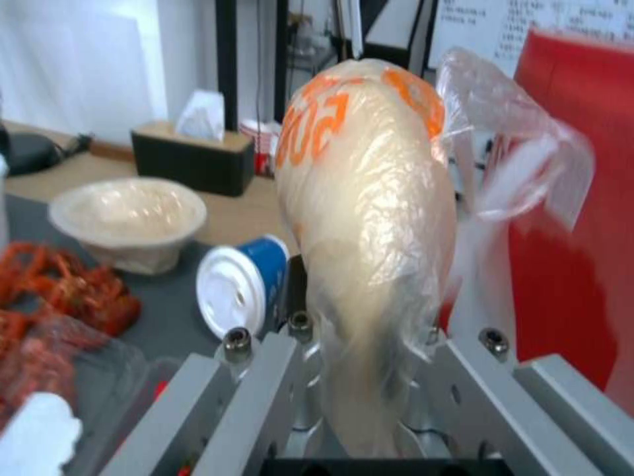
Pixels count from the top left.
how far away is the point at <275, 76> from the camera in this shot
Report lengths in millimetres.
1286 mm.
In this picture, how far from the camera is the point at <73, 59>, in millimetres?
714 mm.
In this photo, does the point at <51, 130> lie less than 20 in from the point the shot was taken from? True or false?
False.
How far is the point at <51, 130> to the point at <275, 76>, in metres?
0.758 m.
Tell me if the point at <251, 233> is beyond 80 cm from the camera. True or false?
False.
